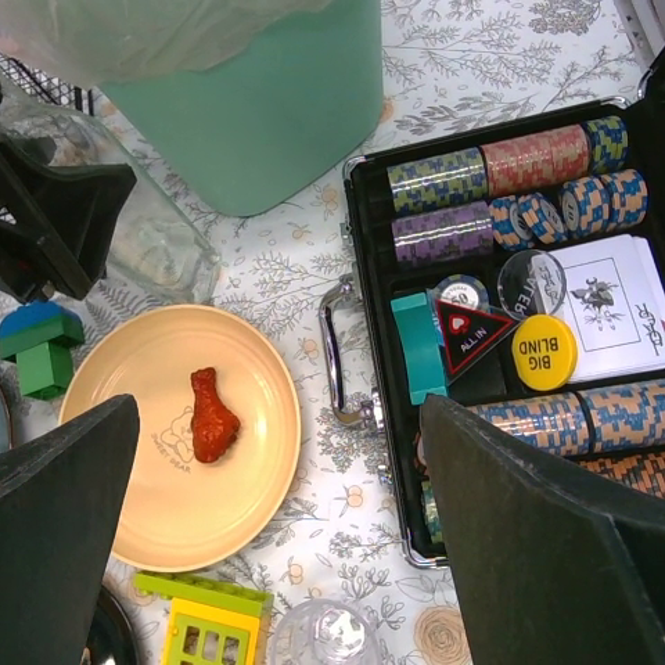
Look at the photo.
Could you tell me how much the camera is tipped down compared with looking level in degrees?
72°.
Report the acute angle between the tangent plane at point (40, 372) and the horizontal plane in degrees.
2°.
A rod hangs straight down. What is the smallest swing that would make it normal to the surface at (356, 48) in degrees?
88°.
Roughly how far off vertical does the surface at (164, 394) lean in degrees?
89°.
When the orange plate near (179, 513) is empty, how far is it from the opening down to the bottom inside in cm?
2.2 cm.
